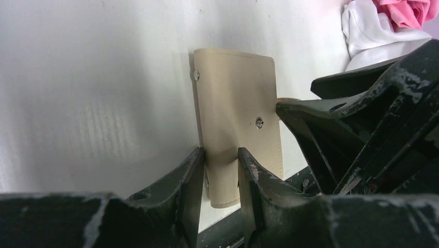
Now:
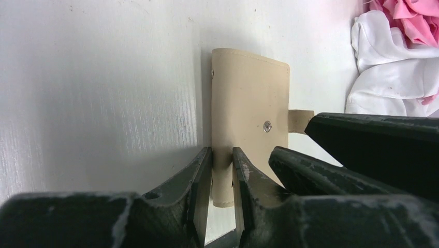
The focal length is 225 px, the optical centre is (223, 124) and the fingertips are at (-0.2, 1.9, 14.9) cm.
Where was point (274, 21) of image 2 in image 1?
[273, 10]
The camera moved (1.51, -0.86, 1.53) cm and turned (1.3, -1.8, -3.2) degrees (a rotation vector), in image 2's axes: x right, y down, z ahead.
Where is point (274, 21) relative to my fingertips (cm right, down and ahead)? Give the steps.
Match in image 1: (273, 10)
Lens distortion: small, but the point shifts too little to triangulate reliably
Depth by eye ≈ 20.1 cm
Right of the camera = (x - centre x) · depth / focal length = (274 - 223) · 20.1 / 225 = 4.6 cm
Down from the camera = (y - centre y) · depth / focal length = (21 - 124) · 20.1 / 225 = -9.2 cm
From the fingertips = (right, down, depth) - fingertips = (4.6, -9.2, 20.1) - (-0.2, 1.9, 14.9) = (4.8, -11.1, 5.2) cm
Between the fingers? no
